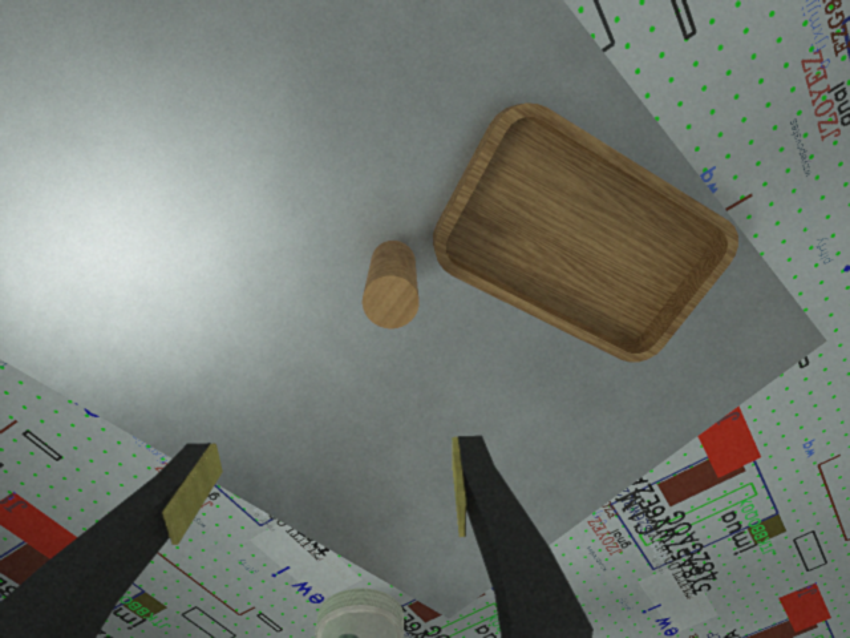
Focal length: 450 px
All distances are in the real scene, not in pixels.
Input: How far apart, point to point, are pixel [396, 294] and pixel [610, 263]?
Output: 17.3 cm
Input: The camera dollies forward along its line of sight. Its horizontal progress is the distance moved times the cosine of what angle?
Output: 66 degrees
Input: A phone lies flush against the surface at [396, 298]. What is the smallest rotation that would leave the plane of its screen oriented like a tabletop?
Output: 0 degrees
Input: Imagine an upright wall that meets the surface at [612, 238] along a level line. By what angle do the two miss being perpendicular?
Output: 0 degrees
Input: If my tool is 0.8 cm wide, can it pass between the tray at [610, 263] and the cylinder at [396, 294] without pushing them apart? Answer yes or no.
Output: Yes
